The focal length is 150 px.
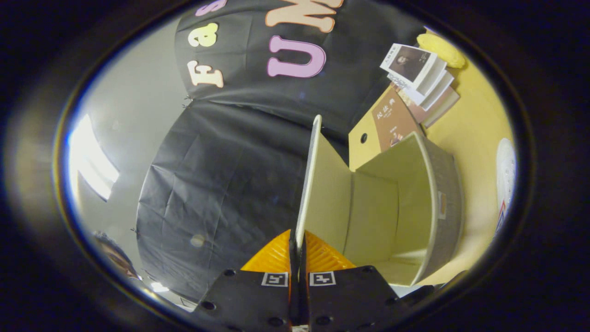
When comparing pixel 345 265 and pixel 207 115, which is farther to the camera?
pixel 207 115

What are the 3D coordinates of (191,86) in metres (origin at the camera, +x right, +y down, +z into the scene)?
(-0.881, -0.807, 0.813)

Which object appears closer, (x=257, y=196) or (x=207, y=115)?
(x=257, y=196)

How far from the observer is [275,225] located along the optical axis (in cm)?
78.1

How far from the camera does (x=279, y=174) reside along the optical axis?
89.3 cm

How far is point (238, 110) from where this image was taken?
987mm

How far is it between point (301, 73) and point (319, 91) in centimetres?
17.3

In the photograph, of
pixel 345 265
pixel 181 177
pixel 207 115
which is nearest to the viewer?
pixel 345 265

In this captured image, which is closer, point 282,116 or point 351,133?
point 351,133

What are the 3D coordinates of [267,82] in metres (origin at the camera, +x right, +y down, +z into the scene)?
(-0.194, -0.646, 0.781)

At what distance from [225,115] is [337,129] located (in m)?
0.85

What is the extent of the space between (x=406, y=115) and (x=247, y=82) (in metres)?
0.94

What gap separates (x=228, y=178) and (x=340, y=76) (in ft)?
3.05

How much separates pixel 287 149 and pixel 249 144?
0.26 meters

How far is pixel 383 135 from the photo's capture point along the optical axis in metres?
0.48

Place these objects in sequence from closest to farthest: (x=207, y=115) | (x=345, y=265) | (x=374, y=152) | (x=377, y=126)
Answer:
1. (x=345, y=265)
2. (x=377, y=126)
3. (x=374, y=152)
4. (x=207, y=115)

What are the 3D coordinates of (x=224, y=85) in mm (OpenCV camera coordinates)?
(-531, -714, 823)

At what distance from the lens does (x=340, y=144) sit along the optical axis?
1.03 meters

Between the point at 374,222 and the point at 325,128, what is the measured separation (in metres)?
0.94

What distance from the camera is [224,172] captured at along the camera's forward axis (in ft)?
2.77

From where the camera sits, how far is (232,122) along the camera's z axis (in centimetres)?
98.3

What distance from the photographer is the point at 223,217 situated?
74.8 centimetres

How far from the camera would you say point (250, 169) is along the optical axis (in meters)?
0.88
